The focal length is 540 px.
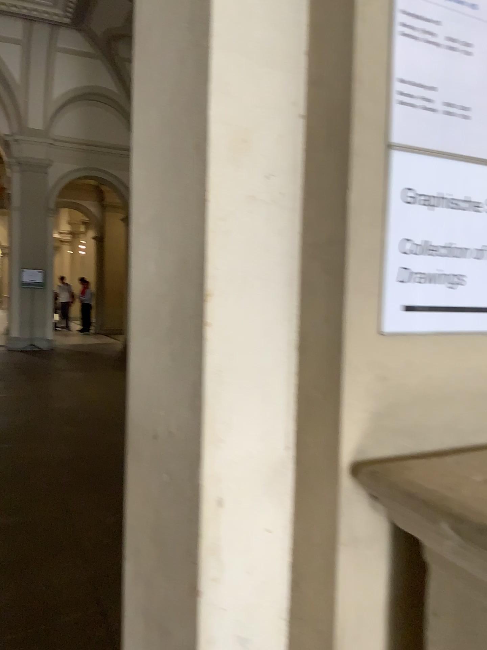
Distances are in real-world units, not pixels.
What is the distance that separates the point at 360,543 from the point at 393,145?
26.2 inches

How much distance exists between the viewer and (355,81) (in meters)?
0.87

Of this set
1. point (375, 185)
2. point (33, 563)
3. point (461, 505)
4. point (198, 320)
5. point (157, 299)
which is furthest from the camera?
point (33, 563)

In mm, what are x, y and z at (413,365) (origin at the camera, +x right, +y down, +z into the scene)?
(288, 80, 910)

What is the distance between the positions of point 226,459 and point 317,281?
0.35 metres

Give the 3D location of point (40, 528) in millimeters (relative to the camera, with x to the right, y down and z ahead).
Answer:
(-1092, 1136, 2924)

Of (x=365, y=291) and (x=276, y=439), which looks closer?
(x=365, y=291)

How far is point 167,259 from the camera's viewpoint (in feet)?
3.76

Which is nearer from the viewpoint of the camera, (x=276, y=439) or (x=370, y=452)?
(x=370, y=452)

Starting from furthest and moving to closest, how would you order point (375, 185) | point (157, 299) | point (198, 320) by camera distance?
point (157, 299)
point (198, 320)
point (375, 185)

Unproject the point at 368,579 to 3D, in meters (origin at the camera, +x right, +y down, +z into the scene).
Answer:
(0.21, 0.45, 0.93)

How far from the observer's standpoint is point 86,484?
3.57 meters

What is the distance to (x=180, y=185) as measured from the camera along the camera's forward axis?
0.99 meters

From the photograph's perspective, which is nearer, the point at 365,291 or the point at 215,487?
the point at 365,291

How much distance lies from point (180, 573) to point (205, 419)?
0.29 metres

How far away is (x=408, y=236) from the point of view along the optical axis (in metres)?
0.89

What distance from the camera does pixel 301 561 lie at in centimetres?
96

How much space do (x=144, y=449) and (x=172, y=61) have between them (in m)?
0.77

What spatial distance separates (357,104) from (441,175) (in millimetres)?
182

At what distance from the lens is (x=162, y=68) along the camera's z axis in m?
1.04

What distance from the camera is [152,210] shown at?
1.17 m

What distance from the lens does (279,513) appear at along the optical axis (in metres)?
0.97

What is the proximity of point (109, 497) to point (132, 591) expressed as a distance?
2.24 m
